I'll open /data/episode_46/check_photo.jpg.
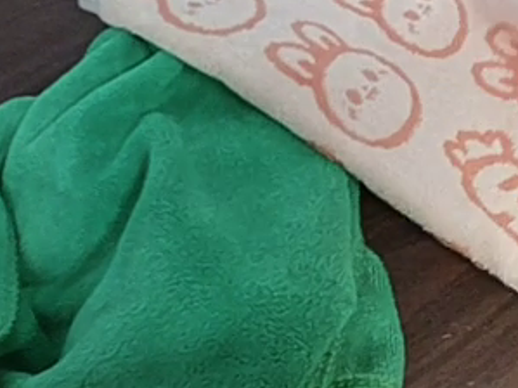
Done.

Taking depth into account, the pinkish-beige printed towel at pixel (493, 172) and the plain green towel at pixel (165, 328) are 14.3 cm apart.
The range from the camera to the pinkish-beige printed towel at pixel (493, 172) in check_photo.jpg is 22.3 cm.
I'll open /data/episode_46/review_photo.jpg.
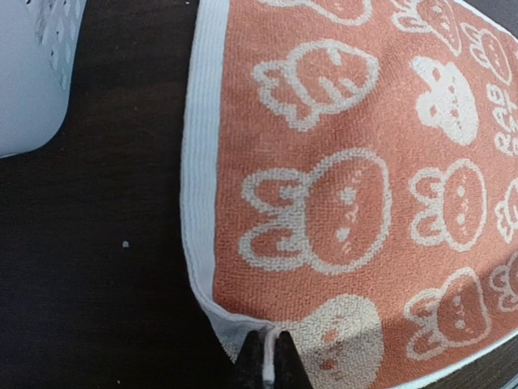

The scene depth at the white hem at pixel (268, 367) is 7.7 cm.
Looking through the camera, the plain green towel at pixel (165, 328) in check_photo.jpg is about 16.2 cm away.
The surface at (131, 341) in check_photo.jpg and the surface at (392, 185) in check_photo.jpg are 11.2 cm apart.
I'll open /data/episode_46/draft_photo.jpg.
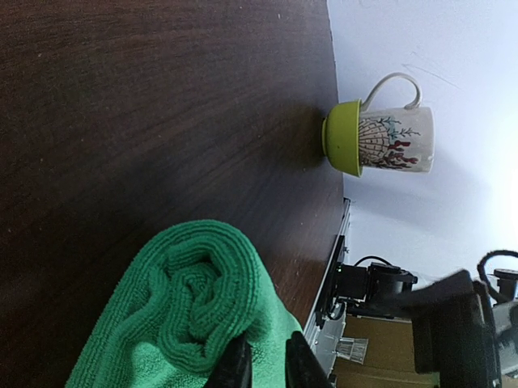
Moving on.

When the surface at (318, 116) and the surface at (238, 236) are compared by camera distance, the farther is the surface at (318, 116).
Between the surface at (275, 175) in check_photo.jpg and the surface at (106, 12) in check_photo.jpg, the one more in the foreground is the surface at (275, 175) in check_photo.jpg.
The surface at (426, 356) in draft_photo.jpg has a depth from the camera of 16.4 cm.
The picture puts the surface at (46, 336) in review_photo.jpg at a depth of 8.2 cm.
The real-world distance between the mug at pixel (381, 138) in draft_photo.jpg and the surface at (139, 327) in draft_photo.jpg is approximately 32.0 cm.
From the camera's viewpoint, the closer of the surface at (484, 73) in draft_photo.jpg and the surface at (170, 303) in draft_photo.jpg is the surface at (170, 303) in draft_photo.jpg.
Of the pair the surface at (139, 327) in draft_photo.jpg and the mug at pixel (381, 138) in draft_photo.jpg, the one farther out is the mug at pixel (381, 138) in draft_photo.jpg.
